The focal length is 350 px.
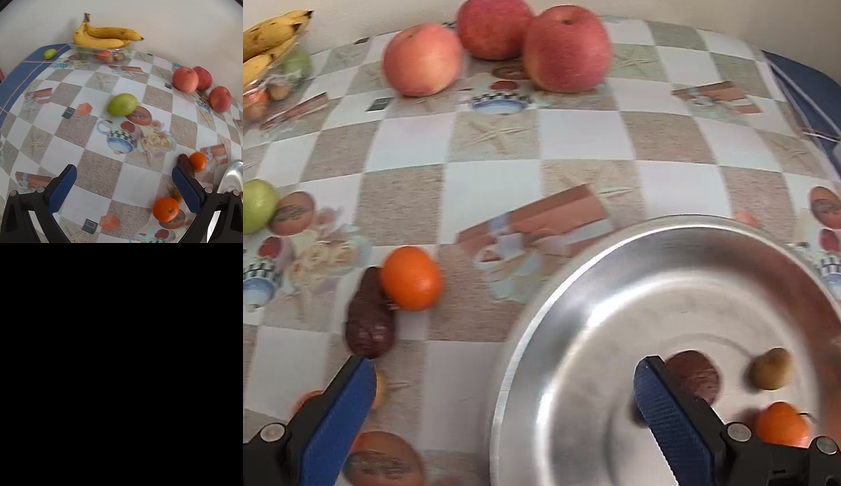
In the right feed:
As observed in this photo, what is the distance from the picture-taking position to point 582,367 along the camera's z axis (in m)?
0.18

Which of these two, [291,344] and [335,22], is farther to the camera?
[335,22]

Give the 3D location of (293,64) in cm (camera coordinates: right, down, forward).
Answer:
(-28.5, -22.0, 30.0)

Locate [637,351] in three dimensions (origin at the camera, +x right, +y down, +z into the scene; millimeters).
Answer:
(55, 60, 187)

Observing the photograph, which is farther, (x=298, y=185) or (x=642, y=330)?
(x=298, y=185)

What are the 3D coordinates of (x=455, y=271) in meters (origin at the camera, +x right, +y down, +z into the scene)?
(-0.053, 0.017, 0.210)

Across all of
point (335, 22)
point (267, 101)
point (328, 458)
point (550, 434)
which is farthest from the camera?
point (335, 22)

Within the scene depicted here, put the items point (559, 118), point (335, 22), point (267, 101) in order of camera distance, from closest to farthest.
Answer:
point (559, 118), point (267, 101), point (335, 22)

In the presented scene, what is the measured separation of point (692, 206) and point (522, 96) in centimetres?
16.8

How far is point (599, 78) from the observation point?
0.28 metres

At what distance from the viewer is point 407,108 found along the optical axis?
0.930ft

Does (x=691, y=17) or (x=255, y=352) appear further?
(x=691, y=17)

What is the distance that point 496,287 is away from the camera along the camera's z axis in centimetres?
20.6

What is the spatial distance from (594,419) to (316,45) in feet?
1.76

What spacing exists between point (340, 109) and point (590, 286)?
29.4 centimetres

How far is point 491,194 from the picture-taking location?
232 millimetres

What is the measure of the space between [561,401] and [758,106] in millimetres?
350

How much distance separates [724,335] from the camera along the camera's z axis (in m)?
0.19

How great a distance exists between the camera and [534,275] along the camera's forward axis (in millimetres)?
209

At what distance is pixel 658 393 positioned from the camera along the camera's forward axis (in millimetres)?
97

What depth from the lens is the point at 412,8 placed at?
1.147 ft

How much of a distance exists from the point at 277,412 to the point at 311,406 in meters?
0.15

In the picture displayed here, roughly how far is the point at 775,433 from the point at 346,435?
0.641 ft
